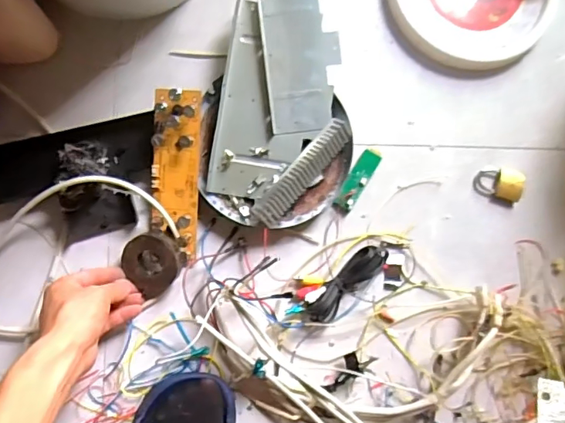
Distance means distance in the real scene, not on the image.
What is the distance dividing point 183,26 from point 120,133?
0.514ft

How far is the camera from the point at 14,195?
1.953ft

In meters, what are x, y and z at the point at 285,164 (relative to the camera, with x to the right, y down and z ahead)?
(0.004, -0.056, 0.614)

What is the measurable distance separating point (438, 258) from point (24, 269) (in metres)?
0.500

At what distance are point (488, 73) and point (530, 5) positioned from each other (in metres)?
0.106

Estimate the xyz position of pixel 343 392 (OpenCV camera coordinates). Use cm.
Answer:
(7.4, 21.7, 61.0)

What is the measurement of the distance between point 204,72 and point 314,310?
326 mm

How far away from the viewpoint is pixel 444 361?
0.619m

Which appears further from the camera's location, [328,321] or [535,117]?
[535,117]

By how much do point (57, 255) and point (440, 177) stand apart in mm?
478

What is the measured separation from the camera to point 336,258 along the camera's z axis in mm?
621

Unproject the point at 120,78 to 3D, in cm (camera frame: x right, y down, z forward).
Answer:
(-20.1, -16.6, 63.2)

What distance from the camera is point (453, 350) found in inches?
24.28

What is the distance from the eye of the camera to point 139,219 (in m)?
0.611

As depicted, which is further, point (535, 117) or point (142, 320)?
point (535, 117)

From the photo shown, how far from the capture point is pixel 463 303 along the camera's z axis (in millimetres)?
619

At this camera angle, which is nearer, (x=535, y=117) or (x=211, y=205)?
(x=211, y=205)

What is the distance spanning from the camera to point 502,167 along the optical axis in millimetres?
645

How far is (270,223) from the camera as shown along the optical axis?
0.600 m

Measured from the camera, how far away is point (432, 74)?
0.661m

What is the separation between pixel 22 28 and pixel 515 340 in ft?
2.225
